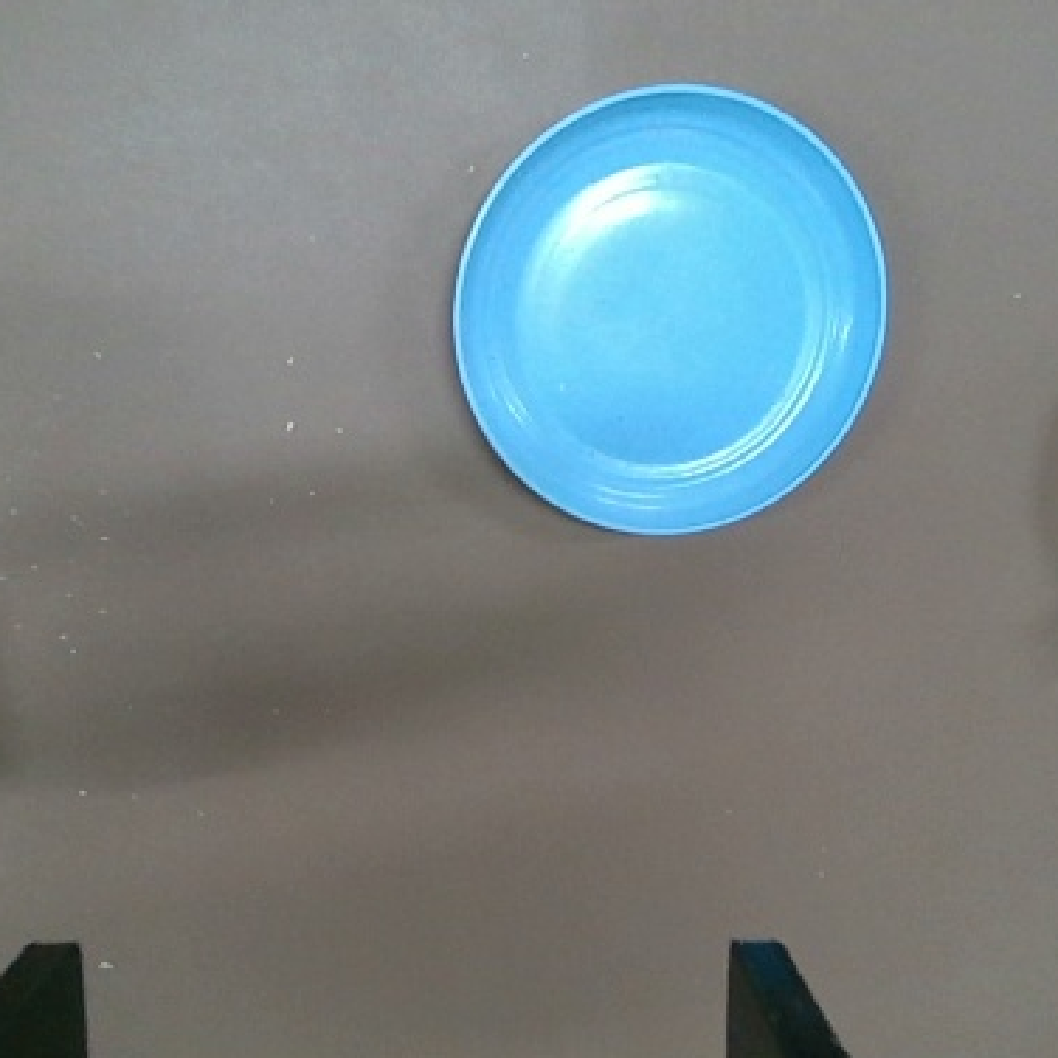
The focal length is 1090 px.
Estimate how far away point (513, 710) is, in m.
0.555
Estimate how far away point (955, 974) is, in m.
0.623
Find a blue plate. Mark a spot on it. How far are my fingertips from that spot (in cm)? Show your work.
Where the fingertips would meet: pixel (410, 964), depth ≈ 16.4 cm
Blue plate: pixel (673, 285), depth ≈ 50.0 cm
Forward = object depth - fingertip depth = 50.0 - 16.4 = 33.6 cm
Right of the fingertips ≈ 10.0 cm
Down from the fingertips ≈ -18.5 cm
Straight-line distance = sqrt(forward^2 + right^2 + down^2) = sqrt(33.6^2 + 10.0^2 + (-18.5)^2) = 39.6 cm
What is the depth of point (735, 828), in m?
0.585
